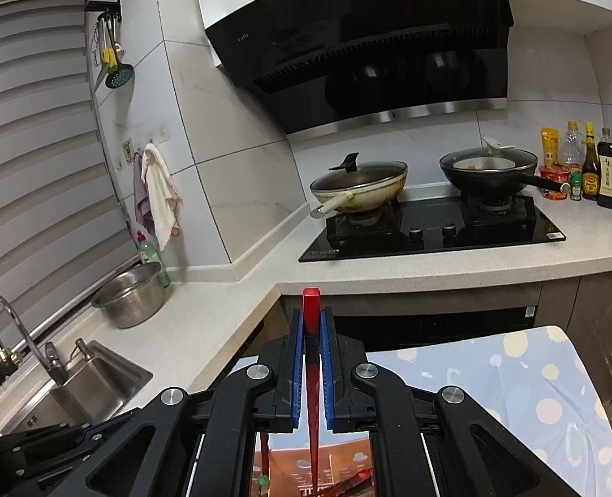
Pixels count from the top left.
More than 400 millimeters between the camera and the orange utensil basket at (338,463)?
nope

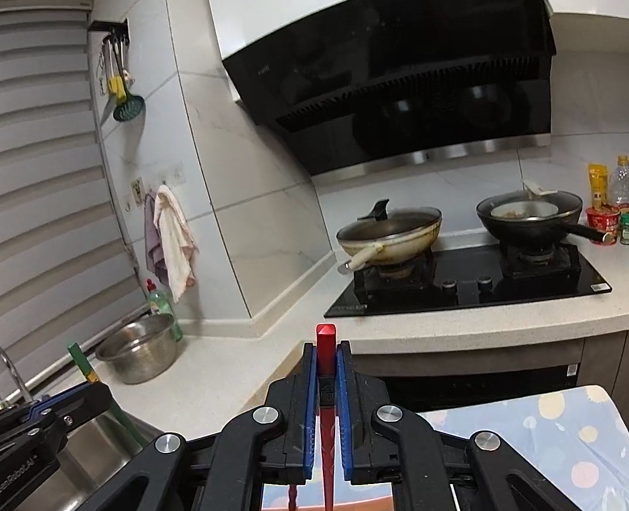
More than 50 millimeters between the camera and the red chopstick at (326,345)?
yep

